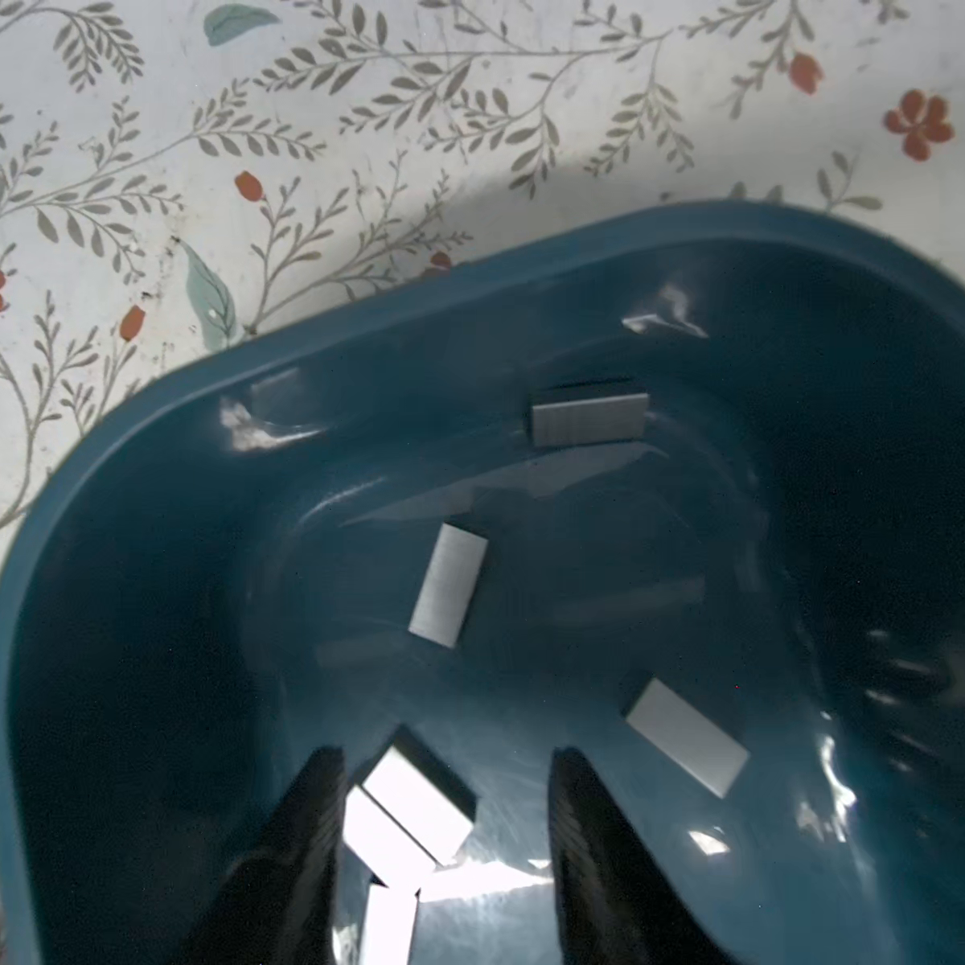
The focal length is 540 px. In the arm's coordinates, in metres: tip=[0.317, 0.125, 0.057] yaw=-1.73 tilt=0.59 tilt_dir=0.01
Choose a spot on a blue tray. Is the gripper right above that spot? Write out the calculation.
Blue tray: pixel (843, 551)
Spot straight below the gripper: (459, 703)
Error right in the image ≈ 0.083 m
Error up in the image ≈ 0.037 m
Image right, in the arm's axes = (cos(yaw), sin(yaw)) = (cos(-1.73), sin(-1.73)) = (-0.159, -0.987)
Image up, in the arm's axes = (-sin(yaw), cos(yaw)) = (0.987, -0.159)
Move = error right × image right + error up × image up = 0.083 × (-0.159, -0.987) + 0.037 × (0.987, -0.159) = (0.023, -0.088) m
New position = tip + move = (0.317, 0.125) + (0.023, -0.088) = (0.340, 0.037) m
Length of the move = √(0.023² + (-0.088)²) = 0.091 m
Lined up (within 0.02 m)? 0.091 ≥ 0.02, so no
